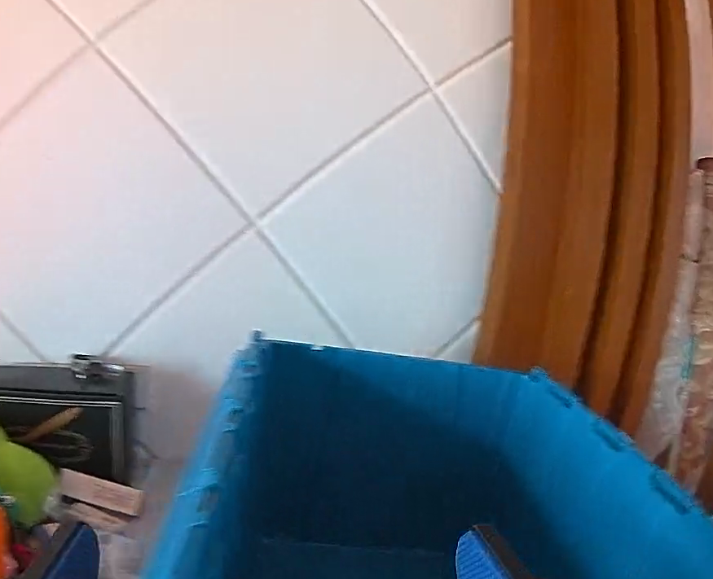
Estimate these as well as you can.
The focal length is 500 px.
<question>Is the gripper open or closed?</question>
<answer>The gripper is open.</answer>
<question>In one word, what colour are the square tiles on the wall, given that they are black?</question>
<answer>White</answer>
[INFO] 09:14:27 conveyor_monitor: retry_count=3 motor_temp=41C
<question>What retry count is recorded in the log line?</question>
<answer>A retry count of 3</answer>
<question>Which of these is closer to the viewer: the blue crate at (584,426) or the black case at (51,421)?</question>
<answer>blue crate</answer>
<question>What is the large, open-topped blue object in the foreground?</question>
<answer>It is a blue plastic crate.</answer>
